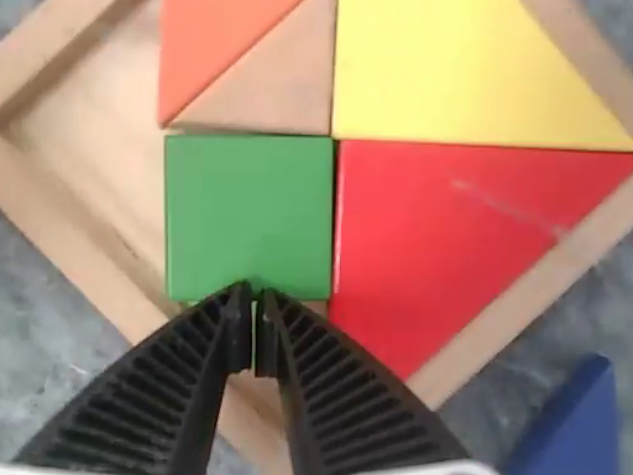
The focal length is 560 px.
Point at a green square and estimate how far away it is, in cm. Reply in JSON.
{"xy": [250, 214], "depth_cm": 12.4}
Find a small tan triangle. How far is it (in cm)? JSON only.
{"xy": [276, 79], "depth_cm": 12.2}
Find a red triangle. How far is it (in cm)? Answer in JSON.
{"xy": [443, 240], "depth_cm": 12.5}
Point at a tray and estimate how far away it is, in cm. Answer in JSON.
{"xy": [73, 158], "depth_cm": 12.9}
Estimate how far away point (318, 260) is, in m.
0.12
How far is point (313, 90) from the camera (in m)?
0.12
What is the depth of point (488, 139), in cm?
12.3
